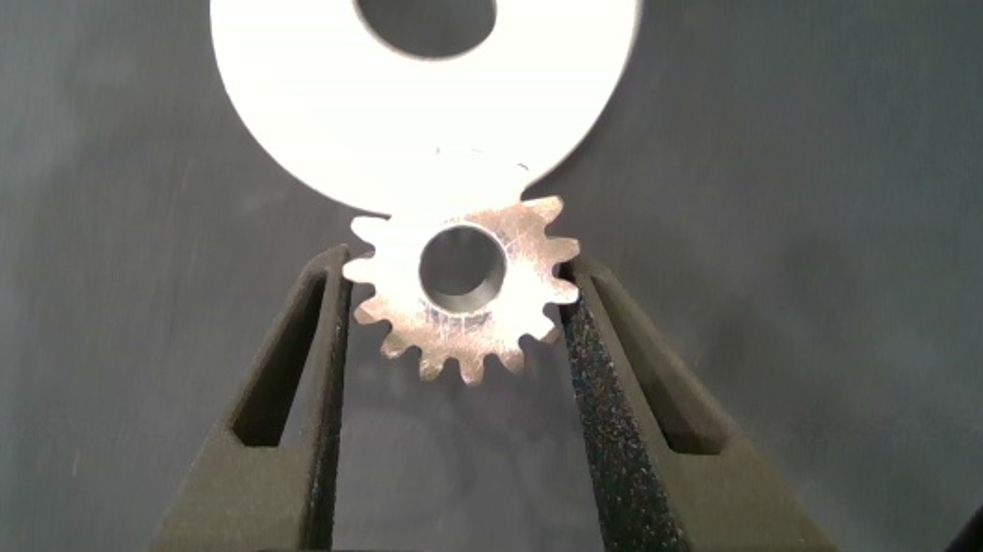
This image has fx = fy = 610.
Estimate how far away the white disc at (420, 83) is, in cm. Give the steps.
Real size ~ 12.7 cm
Opposite edges: (225, 83), (616, 83)
Apparent size = 616 - 225 = 391 px
Distance = focal length * real size / apparent size = 610 * 12.7 / 391 = 19.8 cm
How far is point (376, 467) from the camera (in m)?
0.201
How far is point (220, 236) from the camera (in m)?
0.199
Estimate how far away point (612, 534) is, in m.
0.090
